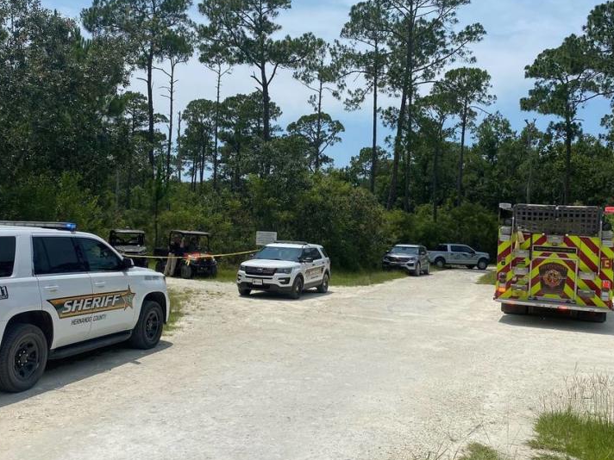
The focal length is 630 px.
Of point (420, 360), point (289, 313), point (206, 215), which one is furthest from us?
point (206, 215)

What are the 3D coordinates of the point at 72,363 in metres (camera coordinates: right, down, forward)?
(-3.34, 1.89, 8.84)

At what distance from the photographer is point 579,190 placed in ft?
195

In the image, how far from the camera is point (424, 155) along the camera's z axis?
6284 centimetres

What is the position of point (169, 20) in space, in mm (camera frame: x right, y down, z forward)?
(-9069, -13830, 41231)

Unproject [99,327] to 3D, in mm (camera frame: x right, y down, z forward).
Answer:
(-2835, 1336, 8520)

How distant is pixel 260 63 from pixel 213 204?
13.6m

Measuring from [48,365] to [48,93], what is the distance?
1665 centimetres

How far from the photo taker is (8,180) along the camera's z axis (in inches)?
885

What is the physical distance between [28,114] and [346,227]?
1596cm

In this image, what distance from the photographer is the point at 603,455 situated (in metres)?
5.37

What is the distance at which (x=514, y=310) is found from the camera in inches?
650

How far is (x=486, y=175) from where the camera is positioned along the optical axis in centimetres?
6760

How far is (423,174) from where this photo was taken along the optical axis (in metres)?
66.0

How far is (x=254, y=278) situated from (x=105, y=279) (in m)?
9.65

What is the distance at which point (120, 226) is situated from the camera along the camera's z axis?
2790cm

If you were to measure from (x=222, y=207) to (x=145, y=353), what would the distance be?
2043 centimetres

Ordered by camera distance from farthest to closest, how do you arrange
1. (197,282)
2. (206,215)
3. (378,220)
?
(378,220) → (206,215) → (197,282)

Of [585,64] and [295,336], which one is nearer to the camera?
[295,336]

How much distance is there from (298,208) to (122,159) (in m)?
8.94

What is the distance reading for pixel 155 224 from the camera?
28.4 metres

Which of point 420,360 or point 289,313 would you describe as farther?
point 289,313

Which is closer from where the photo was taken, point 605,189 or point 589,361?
point 589,361
